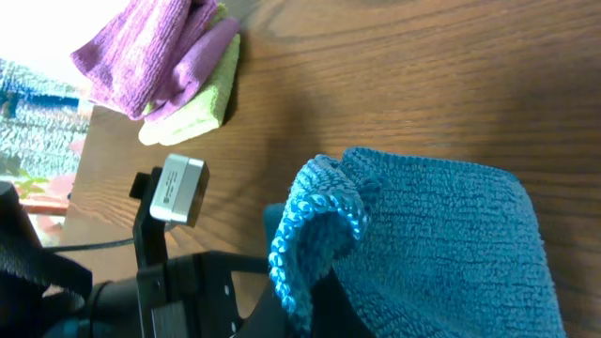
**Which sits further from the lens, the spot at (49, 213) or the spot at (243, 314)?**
The spot at (49, 213).

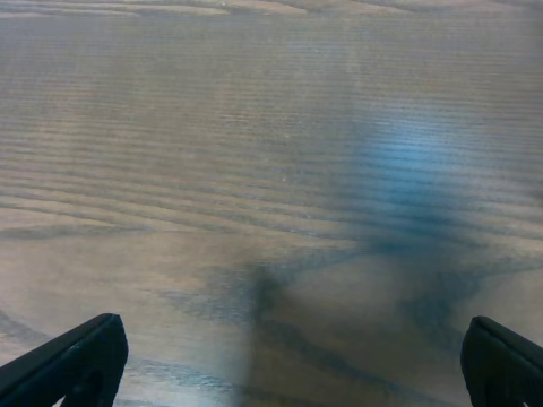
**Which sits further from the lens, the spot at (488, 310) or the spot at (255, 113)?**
The spot at (255, 113).

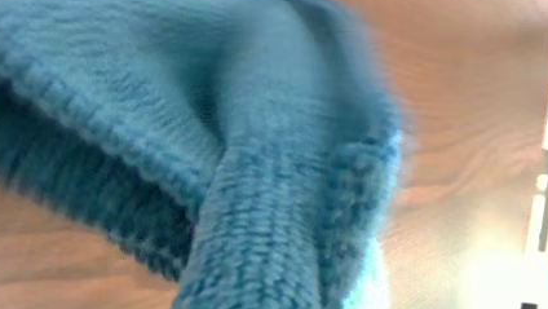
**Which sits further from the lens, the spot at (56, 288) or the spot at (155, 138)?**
The spot at (56, 288).

